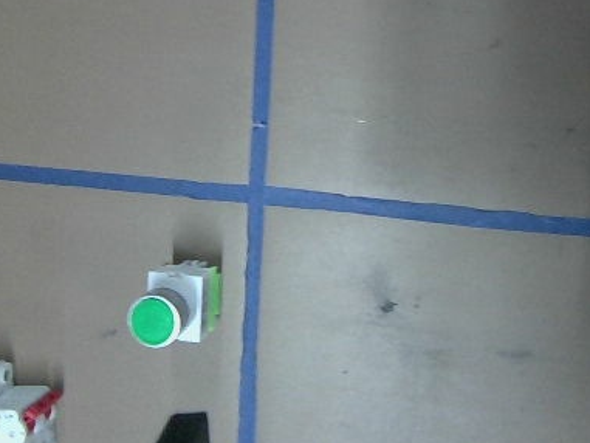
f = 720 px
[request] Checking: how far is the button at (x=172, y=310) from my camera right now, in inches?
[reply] Approximately 14.6 inches
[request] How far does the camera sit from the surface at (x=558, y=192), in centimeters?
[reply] Approximately 37.9 centimeters
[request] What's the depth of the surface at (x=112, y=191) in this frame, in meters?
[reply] Approximately 0.433 meters
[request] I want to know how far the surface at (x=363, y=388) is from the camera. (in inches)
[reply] Approximately 16.6 inches
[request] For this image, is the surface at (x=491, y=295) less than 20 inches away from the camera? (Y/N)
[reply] Y
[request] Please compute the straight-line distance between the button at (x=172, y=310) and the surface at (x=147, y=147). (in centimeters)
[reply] Approximately 10.5 centimeters
